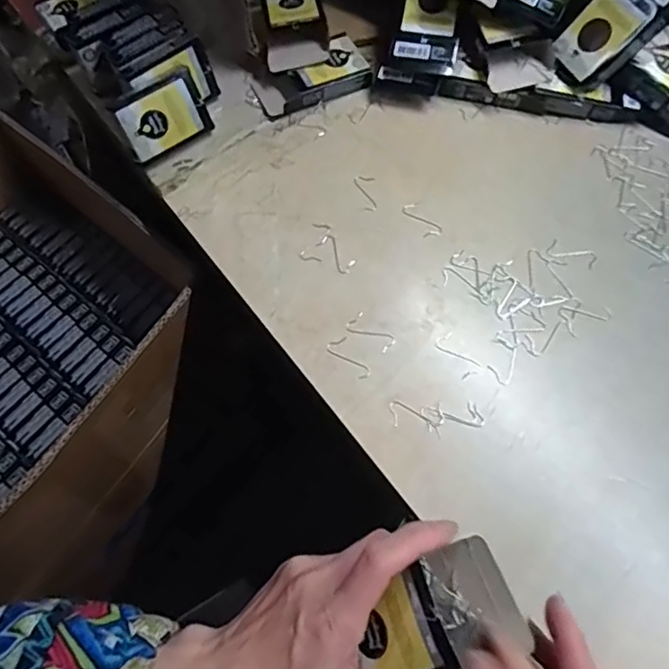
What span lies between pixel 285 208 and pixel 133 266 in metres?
0.242

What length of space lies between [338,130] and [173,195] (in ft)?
0.503

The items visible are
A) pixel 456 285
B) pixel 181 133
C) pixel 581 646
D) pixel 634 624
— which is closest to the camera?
pixel 581 646

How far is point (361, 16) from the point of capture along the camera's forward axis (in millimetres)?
544

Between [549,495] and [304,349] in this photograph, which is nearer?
[549,495]

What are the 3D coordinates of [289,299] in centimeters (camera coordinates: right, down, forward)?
(-3.4, -2.7, 42.3)

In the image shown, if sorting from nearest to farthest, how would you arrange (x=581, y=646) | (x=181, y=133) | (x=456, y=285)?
(x=581, y=646) → (x=456, y=285) → (x=181, y=133)

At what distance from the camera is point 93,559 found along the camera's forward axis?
64.3 centimetres

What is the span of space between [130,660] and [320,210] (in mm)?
322

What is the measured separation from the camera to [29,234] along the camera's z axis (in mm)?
646

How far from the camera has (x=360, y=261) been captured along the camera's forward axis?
438mm

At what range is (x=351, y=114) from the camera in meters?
0.501

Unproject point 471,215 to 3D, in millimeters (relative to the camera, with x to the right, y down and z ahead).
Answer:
(108, -95, 455)

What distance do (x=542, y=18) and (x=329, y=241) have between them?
0.878 ft

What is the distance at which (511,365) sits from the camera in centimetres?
40.3

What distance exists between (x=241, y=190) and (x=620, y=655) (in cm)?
40.0

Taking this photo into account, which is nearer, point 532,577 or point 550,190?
point 532,577

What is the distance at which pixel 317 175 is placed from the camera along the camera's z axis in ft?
1.551

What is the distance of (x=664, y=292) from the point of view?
1.398ft

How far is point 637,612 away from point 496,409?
133 mm

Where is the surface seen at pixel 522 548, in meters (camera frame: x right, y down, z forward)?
(0.110, 0.124, 0.353)

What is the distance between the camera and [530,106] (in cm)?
49.3

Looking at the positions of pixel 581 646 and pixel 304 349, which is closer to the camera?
pixel 581 646
